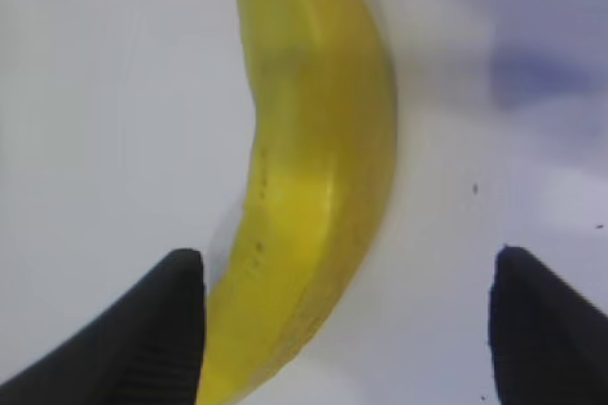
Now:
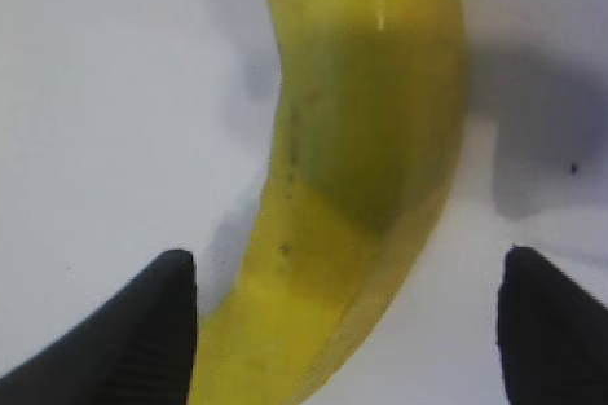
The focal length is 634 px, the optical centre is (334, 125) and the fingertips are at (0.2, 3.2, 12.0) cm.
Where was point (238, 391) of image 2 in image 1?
[229, 357]
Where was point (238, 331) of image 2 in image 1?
[227, 310]
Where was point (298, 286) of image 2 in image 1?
[269, 276]
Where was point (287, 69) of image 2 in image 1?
[259, 116]
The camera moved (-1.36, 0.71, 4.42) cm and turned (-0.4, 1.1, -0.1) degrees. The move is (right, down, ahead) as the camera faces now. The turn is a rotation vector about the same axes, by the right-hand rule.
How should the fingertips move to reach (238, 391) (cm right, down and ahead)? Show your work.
In image 1: (229, 357)
Lens distortion: small
Corrected for the turn = (229, 357) rotated by (0.4, -1.1, 0.1) degrees = (216, 353)
Shift in y = 353 - 391 = -38 px
Pixels from centre = 353 - 125 = 228 px
Depth = (focal length * move down - pixels from centre * move ahead) / shift = (634 * 0.71 - 228 * 4.42) / (-38) = (450.14 - 1007.76) / (-38) = -557.62 / (-38) = 14.7 cm
Right of the camera = (x - centre x) * depth / focal length = (238 - 334) * 14.7 / 634 = -2.2 cm
Down from the camera = (y - centre y) * depth / focal length = (391 - 125) * 14.7 / 634 = 6.2 cm
Offset = (right, down, depth) - fingertips = (-2.2, 6.2, 14.7) - (0.2, 3.2, 12.0) = (-2.4, 3.0, 2.7) cm
Between the fingers? no
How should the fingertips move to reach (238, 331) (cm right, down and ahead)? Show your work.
In image 1: (227, 310)
Lens distortion: small
Corrected for the turn = (227, 310) rotated by (0.4, -1.1, 0.1) degrees = (214, 306)
Shift in y = 306 - 331 = -25 px
Pixels from centre = 306 - 125 = 181 px
Depth = (focal length * move down - pixels from centre * move ahead) / shift = (634 * 0.71 - 181 * 4.42) / (-25) = (450.14 - 800.02) / (-25) = -349.88 / (-25) = 14.0 cm
Right of the camera = (x - centre x) * depth / focal length = (238 - 334) * 14.0 / 634 = -2.1 cm
Down from the camera = (y - centre y) * depth / focal length = (331 - 125) * 14.0 / 634 = 4.5 cm
Offset = (right, down, depth) - fingertips = (-2.1, 4.5, 14.0) - (0.2, 3.2, 12.0) = (-2.3, 1.3, 2.0) cm
Between the fingers? no
